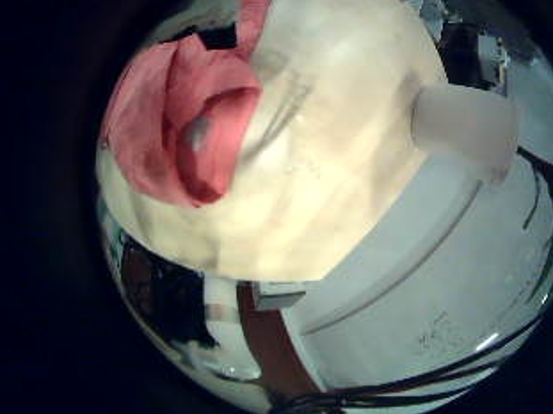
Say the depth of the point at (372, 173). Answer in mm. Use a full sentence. The distance between the lens and the point at (372, 173) is 204 millimetres.
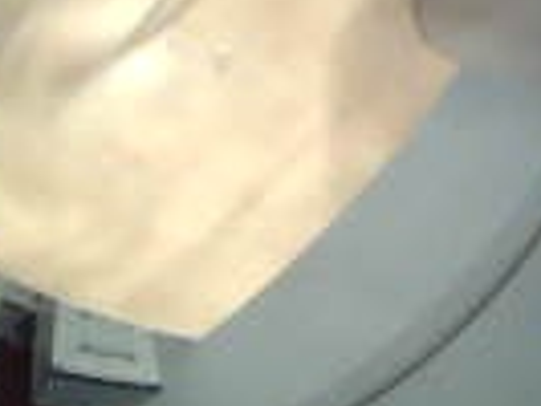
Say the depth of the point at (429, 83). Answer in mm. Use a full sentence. The distance between the lens and the point at (429, 83) is 348 millimetres.
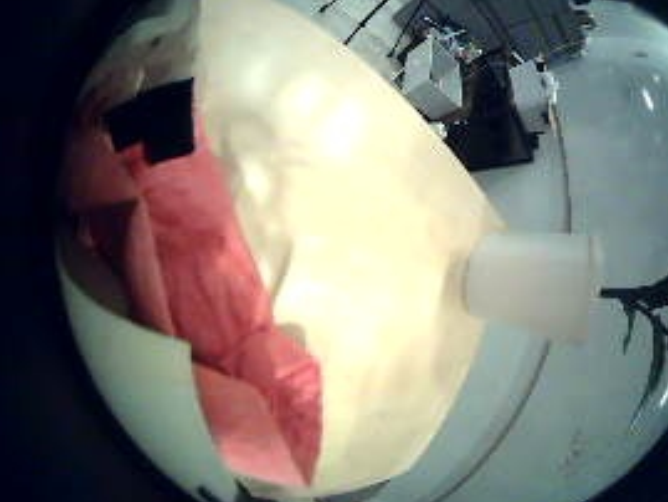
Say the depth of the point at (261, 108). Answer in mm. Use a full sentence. The distance between the lens and the point at (261, 108) is 127 millimetres.
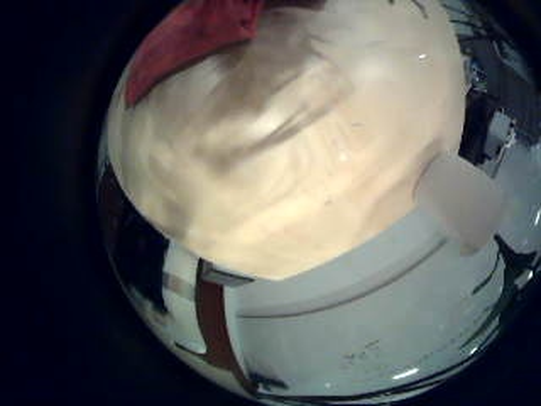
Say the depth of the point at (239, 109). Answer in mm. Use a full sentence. The distance between the lens and the point at (239, 109) is 95 millimetres.
